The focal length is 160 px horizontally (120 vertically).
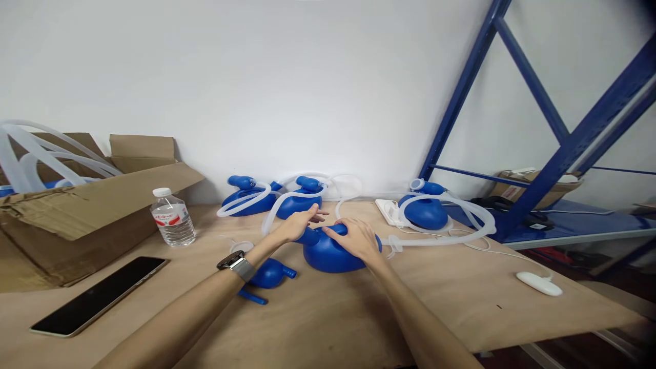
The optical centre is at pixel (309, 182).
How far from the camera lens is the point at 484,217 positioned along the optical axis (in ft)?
1.435

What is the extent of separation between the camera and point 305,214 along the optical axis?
0.337 metres

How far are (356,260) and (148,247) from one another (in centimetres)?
58.3

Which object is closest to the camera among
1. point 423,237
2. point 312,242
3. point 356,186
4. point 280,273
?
point 280,273

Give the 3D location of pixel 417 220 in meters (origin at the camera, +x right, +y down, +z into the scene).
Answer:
(0.384, 0.179, 0.566)

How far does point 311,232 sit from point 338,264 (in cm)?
11.2

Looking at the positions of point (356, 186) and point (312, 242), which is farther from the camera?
point (356, 186)

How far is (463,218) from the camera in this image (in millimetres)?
665

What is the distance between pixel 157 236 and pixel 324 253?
21.14 inches

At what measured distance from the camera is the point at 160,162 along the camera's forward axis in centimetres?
59.0

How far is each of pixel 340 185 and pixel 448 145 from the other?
640mm

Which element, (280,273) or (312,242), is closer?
(280,273)

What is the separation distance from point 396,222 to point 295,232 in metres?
0.436

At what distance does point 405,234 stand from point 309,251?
36.6 cm

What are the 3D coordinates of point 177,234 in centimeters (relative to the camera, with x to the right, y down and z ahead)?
(-35.7, 18.1, 42.5)

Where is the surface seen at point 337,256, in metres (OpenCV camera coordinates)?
(0.062, 0.224, 0.367)

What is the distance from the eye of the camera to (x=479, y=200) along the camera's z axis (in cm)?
84.9

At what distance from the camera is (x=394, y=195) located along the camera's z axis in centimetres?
85.0

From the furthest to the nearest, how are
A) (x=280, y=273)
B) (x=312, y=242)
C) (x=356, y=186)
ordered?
(x=356, y=186), (x=312, y=242), (x=280, y=273)

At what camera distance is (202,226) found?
563mm

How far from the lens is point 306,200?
0.621 metres

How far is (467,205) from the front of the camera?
0.477 meters
